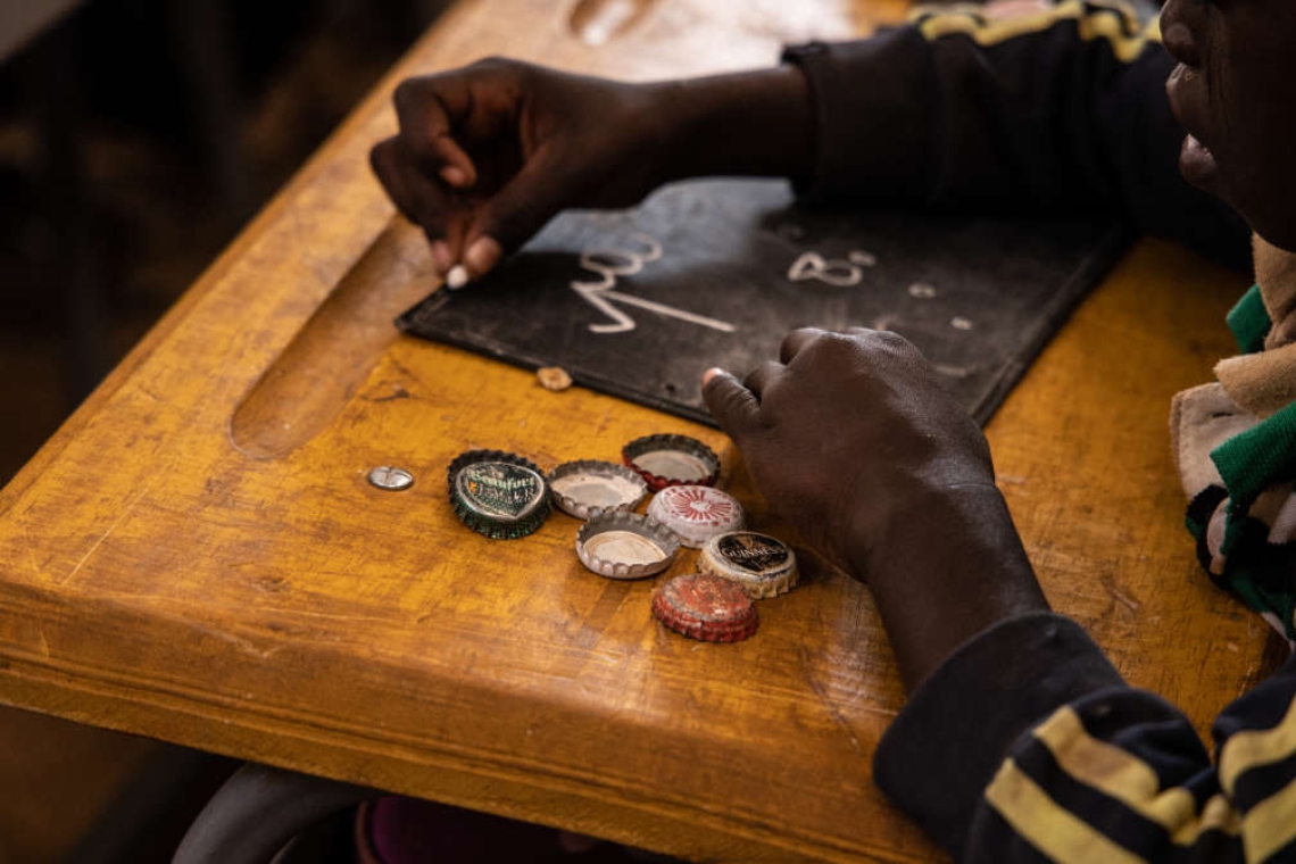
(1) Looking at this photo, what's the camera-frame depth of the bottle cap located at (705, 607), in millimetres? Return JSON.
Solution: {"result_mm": 665}
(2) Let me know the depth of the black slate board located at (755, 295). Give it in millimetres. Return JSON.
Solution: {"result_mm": 845}
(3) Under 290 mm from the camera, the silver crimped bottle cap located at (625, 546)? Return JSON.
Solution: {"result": false}
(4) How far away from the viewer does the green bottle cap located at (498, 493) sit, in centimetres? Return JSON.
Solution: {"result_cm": 70.2}
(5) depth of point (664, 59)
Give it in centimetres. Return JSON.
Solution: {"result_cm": 103.7}
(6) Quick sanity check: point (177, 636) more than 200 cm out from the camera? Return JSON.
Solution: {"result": false}
